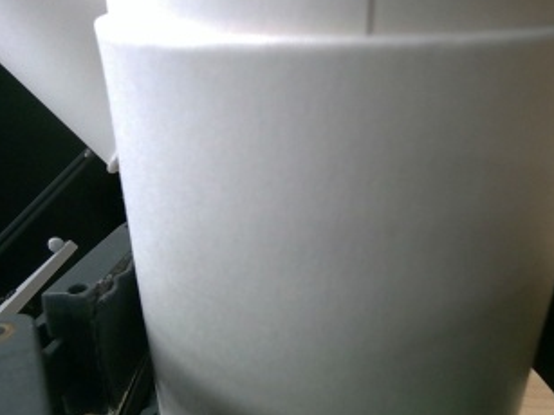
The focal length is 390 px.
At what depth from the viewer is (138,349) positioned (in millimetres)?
78

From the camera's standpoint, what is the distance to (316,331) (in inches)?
2.15

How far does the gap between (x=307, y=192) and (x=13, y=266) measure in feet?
4.79

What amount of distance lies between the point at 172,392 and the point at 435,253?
5.4cm

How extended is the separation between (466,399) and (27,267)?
1.46 metres

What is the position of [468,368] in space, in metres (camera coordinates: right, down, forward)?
(0.030, 0.025, 0.060)

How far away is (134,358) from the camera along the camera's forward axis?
0.251 ft

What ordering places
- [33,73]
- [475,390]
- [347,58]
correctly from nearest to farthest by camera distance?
1. [347,58]
2. [475,390]
3. [33,73]

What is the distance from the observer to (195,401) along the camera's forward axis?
0.225 ft

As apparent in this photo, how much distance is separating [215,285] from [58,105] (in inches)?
7.56

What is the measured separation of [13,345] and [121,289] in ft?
0.06

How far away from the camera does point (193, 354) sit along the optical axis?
6.4cm

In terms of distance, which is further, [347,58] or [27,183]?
[27,183]

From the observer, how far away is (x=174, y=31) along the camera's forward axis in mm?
47

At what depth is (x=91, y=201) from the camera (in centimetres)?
135.1

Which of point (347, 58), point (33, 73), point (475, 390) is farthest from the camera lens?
point (33, 73)

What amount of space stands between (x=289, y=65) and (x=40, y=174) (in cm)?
143.4

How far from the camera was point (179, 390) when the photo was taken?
0.07 metres

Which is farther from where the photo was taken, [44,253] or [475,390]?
[44,253]

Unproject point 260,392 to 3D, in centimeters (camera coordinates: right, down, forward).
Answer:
(-0.2, 2.9, 6.1)

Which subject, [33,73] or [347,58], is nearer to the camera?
[347,58]

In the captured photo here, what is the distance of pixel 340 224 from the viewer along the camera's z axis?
0.160 feet

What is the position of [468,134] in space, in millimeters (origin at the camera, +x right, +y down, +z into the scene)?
(22, -9, 45)
